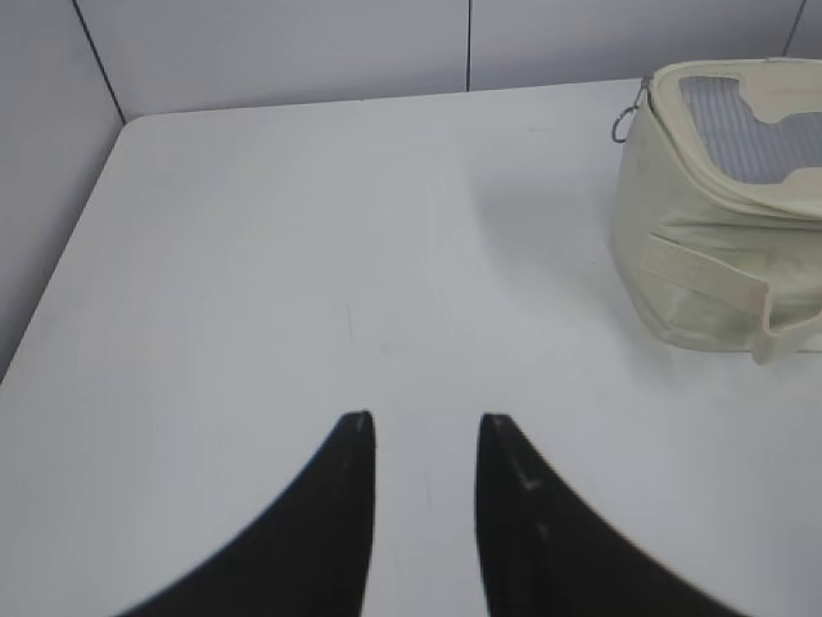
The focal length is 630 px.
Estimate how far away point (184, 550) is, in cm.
36.8
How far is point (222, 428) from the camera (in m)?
0.42
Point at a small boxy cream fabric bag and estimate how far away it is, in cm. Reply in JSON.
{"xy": [719, 219], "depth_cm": 36.5}
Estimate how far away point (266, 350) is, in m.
0.47
